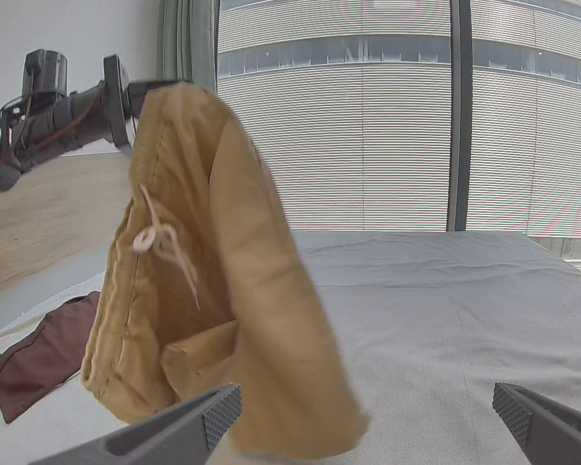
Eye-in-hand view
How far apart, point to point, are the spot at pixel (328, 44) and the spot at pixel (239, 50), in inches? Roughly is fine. That's roughly 21 inches.
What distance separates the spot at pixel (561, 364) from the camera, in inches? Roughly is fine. Depth: 13 inches.
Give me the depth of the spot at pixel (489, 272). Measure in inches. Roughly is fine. 30 inches from the camera.
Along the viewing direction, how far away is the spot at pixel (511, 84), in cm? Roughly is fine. I'd estimate 104 centimeters.
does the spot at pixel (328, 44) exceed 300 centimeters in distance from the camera no
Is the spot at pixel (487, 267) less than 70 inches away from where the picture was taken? yes
